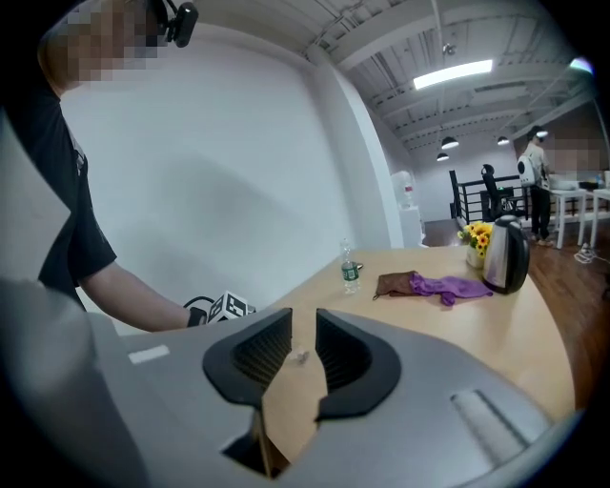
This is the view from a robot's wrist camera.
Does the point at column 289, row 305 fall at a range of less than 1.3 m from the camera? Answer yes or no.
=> Yes
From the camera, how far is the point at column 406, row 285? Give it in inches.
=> 18 in
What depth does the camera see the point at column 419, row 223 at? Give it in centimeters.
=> 148 cm
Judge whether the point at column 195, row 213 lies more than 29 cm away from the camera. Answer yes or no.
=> Yes
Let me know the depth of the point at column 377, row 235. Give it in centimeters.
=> 118 cm
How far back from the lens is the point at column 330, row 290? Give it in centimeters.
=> 64 cm
